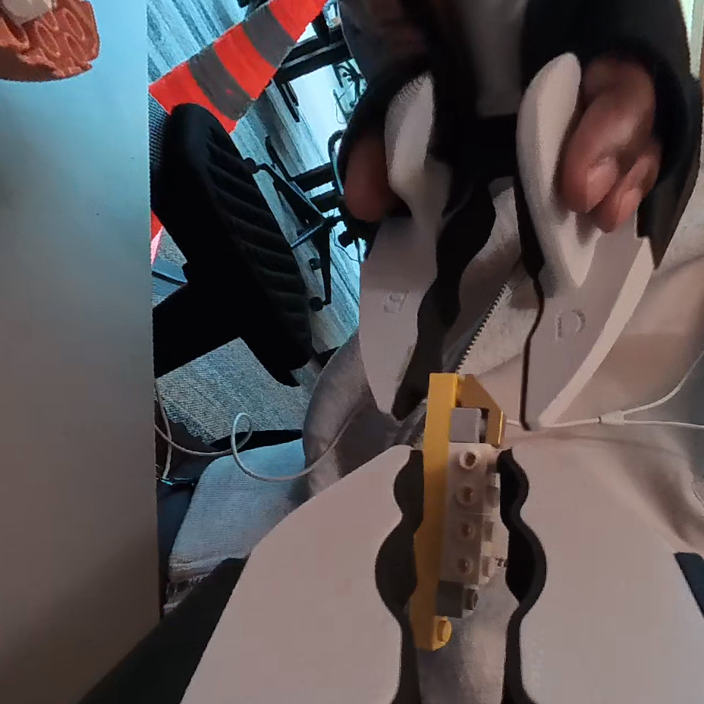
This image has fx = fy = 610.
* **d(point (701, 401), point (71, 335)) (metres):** 0.249
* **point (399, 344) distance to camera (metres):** 0.161
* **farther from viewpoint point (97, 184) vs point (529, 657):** point (97, 184)
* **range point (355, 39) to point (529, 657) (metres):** 0.203
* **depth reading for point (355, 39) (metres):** 0.222
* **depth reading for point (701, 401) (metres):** 0.258
